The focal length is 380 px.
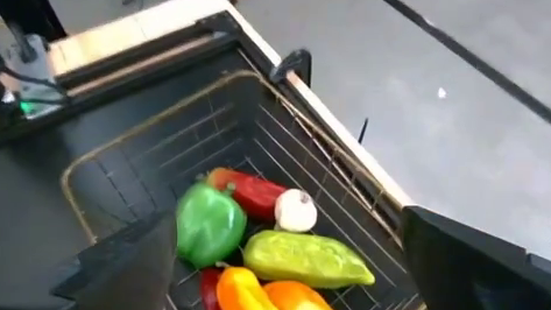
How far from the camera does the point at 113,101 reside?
21.89 inches

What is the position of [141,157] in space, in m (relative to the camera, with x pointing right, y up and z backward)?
(-0.179, -0.004, -0.497)

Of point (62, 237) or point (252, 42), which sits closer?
point (62, 237)

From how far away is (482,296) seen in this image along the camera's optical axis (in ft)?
0.246

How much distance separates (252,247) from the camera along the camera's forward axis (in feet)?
1.216

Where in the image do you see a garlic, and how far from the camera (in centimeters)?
(295,210), 39.2 centimeters

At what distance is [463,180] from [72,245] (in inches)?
54.22

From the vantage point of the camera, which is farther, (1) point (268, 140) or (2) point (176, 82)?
(2) point (176, 82)

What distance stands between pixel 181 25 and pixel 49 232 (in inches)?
15.73

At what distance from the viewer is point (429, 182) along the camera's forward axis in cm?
143.3

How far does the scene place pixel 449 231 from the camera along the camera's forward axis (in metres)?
0.088

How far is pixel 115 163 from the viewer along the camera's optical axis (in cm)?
49.1

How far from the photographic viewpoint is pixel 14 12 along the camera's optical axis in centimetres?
73.2

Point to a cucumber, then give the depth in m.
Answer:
(310, 259), 0.367 m

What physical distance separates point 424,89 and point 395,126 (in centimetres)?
26.8

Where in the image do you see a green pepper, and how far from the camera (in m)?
(210, 225), 0.370 m

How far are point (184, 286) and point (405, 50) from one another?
5.723 ft

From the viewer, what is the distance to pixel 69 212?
0.452 m

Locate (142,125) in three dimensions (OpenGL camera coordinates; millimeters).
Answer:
(-188, 42, -526)
